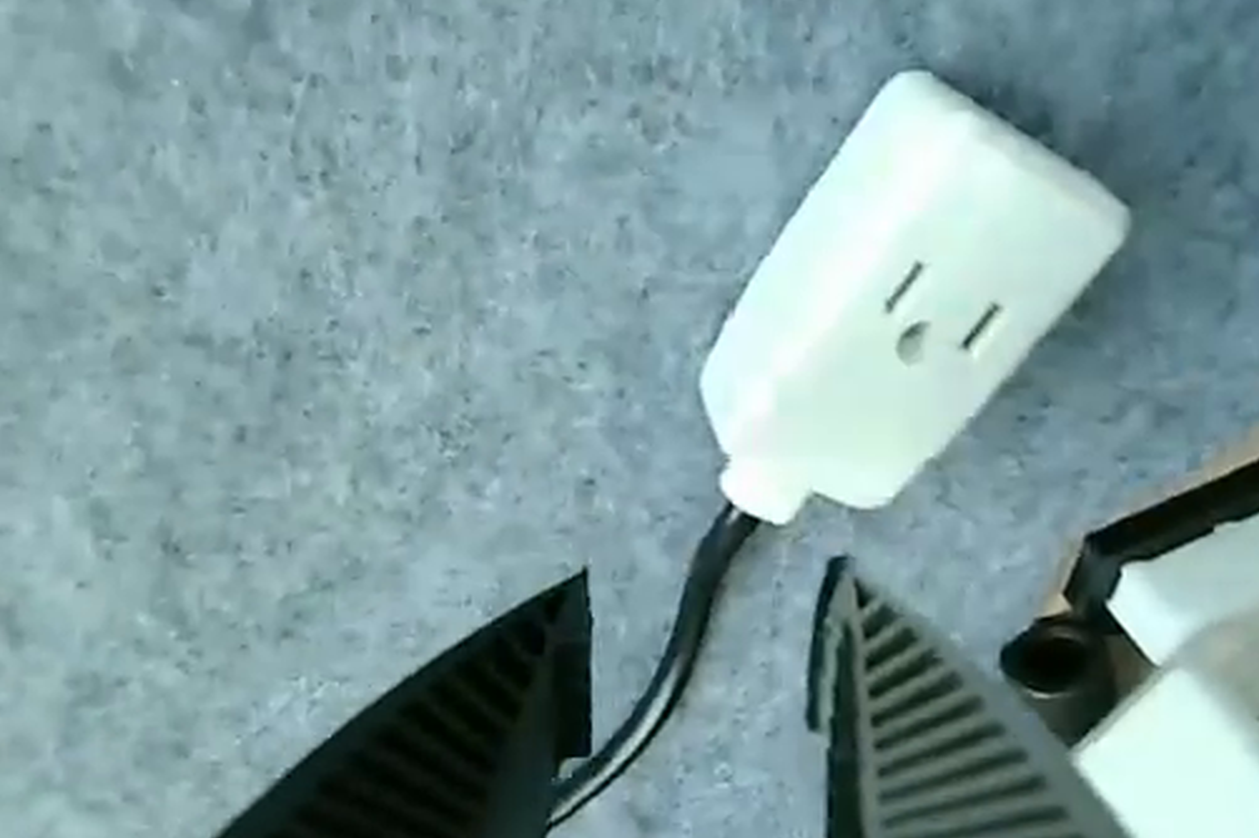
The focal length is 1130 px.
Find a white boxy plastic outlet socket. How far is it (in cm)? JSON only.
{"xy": [904, 307], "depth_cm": 13.1}
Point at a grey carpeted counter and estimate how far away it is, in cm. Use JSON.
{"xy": [229, 232], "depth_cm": 13.3}
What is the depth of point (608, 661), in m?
0.18
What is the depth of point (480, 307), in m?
0.14
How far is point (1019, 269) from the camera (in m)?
0.13
